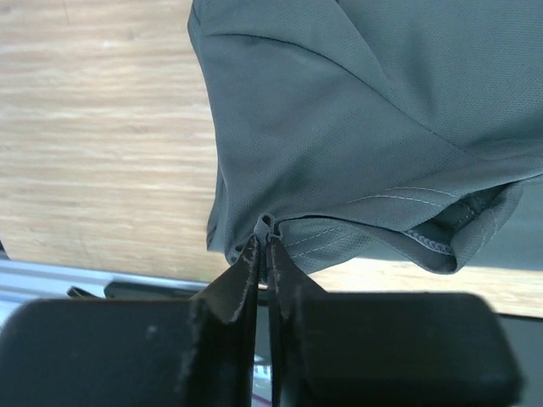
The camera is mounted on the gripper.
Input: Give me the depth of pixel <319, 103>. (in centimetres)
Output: 22.7 centimetres
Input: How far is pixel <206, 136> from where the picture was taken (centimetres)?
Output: 26.1 centimetres
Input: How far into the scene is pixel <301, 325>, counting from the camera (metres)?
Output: 0.042 metres
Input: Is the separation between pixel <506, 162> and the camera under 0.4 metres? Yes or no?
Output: Yes
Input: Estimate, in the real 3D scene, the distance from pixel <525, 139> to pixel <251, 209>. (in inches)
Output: 7.3 inches
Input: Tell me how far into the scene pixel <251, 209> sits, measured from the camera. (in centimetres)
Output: 23.0 centimetres
